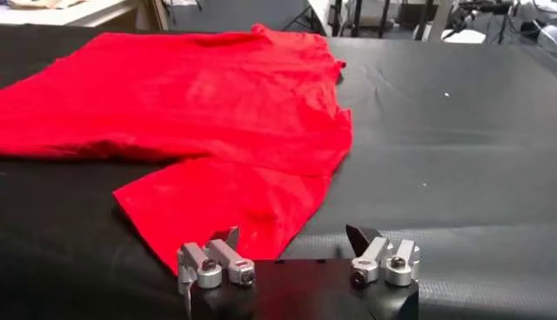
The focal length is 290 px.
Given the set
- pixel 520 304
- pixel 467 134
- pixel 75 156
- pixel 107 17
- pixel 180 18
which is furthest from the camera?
pixel 180 18

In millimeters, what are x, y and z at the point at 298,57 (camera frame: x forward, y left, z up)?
(516, -33, 193)

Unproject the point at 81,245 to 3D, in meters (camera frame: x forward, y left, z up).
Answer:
(0.235, 0.164, -0.067)

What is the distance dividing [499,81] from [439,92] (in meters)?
0.121

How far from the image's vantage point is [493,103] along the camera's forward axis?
41.1cm

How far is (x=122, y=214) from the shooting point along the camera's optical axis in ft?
0.852

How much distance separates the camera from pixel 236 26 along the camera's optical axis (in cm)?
347.3

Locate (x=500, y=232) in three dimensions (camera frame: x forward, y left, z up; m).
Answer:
(0.247, -0.193, -0.059)

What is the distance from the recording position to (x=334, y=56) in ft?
1.748

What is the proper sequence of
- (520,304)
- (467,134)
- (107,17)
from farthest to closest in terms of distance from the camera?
1. (107,17)
2. (467,134)
3. (520,304)

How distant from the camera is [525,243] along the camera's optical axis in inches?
9.43

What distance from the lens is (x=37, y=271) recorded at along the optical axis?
0.218 meters

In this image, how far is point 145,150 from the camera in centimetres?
30.5

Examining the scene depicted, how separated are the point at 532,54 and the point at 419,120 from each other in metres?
0.380

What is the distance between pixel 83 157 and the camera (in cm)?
31.3

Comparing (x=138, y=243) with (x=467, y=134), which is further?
(x=467, y=134)

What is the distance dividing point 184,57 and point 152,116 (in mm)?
194

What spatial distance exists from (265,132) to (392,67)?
0.302 meters

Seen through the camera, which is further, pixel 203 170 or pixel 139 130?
pixel 139 130

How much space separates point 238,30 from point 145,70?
327.0 cm

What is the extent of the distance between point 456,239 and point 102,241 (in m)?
0.299

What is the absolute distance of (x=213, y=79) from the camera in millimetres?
443
